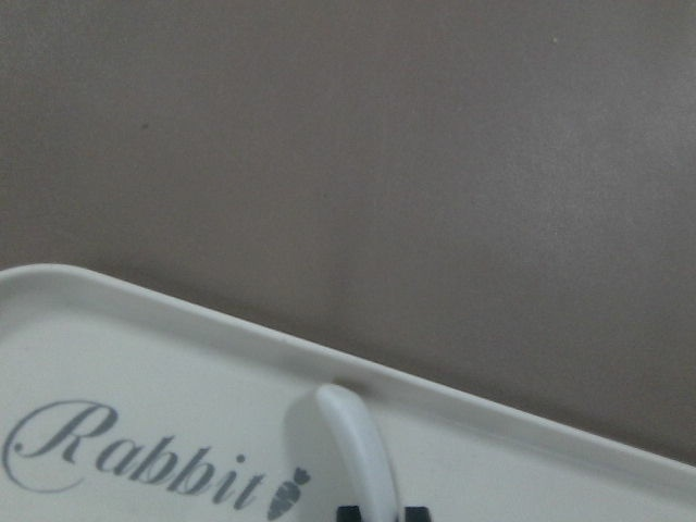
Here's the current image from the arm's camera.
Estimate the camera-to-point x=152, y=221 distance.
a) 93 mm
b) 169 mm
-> b
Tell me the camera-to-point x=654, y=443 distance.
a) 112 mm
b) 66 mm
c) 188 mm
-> c
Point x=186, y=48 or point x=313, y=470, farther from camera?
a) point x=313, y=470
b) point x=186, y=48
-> b
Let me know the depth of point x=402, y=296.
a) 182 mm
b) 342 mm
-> a
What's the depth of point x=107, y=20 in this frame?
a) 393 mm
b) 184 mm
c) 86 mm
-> b
